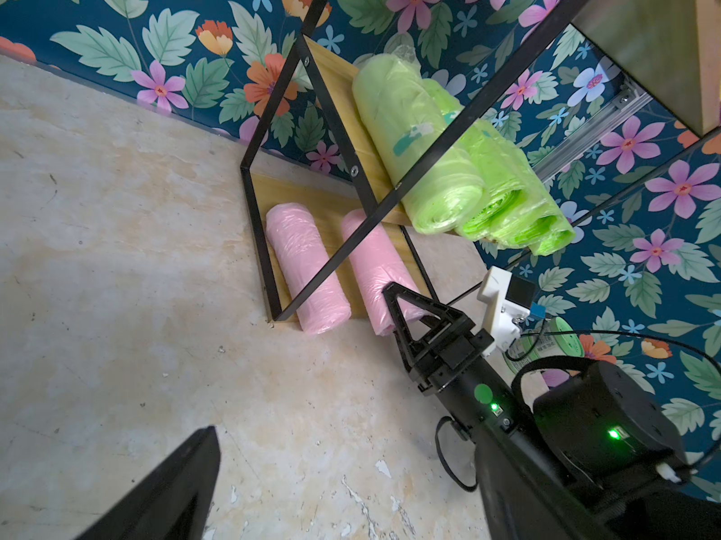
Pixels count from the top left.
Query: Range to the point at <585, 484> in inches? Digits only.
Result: 8.2
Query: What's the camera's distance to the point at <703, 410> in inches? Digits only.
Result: 20.2
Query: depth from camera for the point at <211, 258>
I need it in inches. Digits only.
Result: 12.2
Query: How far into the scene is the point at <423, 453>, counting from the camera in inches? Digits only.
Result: 13.4
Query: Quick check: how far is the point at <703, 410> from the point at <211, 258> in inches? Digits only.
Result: 30.9
